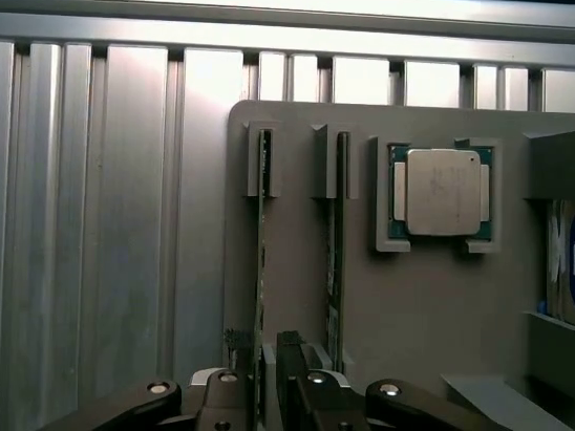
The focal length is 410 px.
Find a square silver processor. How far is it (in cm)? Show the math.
Pixel: (442, 176)
Opposite edges: (443, 149), (443, 235)
Size in the image = 235 - 149 = 86 px
Real size ≈ 4.2 cm
Depth = focal length · real size / size in the image = 410 · 4.2 / 86 = 20.0 cm
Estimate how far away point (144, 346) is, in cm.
21.2
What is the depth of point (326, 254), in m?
0.21
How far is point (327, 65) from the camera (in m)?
0.23
